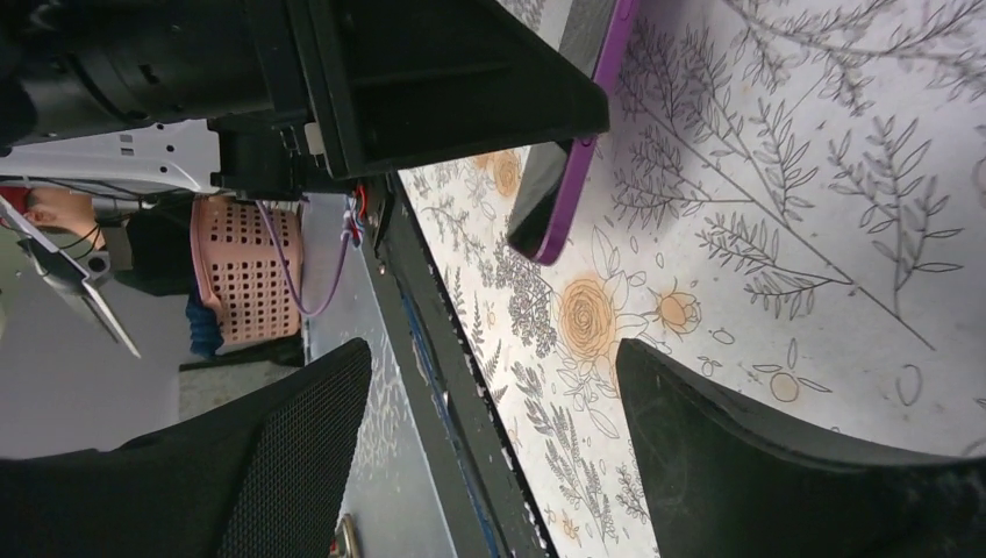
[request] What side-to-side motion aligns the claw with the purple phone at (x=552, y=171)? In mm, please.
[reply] 20 mm right
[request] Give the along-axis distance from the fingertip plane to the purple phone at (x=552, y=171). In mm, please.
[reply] 63 mm
